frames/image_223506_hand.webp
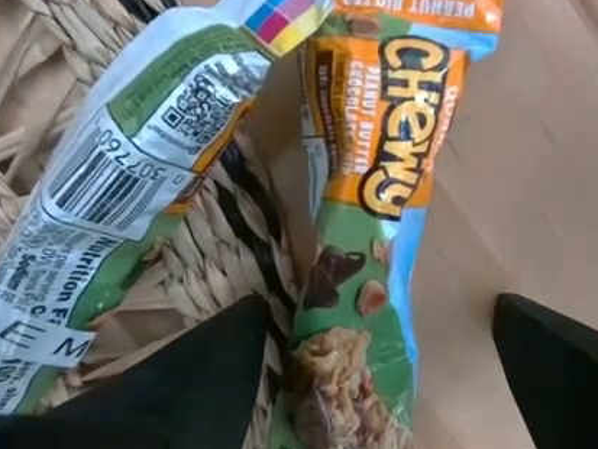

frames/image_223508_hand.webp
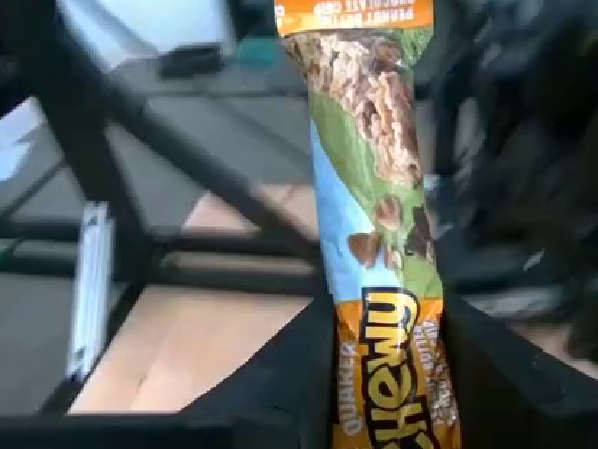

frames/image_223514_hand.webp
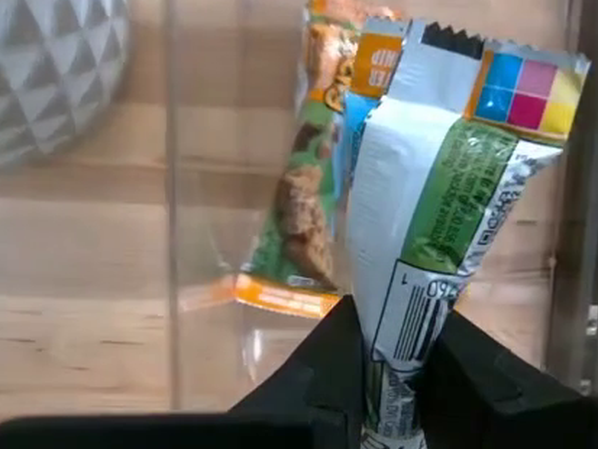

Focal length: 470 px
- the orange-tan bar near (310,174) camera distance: 18.8cm.
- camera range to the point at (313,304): 20.2cm.
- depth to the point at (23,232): 22.0cm.
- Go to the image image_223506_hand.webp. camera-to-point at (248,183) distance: 11.0cm.
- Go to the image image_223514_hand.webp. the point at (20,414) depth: 23.1cm.
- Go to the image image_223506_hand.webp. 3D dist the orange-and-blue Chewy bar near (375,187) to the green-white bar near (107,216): 4.9cm.
